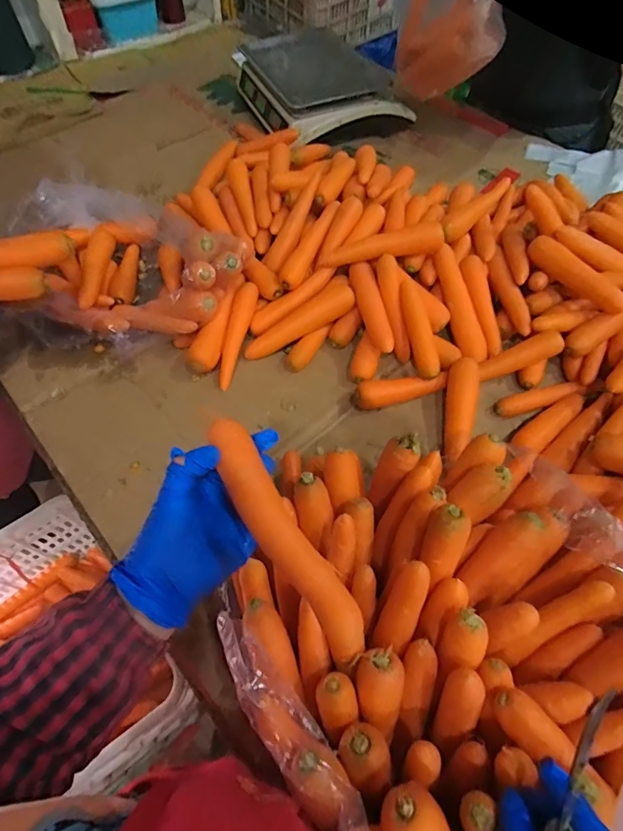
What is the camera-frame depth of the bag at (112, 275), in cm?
71.9
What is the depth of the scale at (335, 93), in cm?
105.6
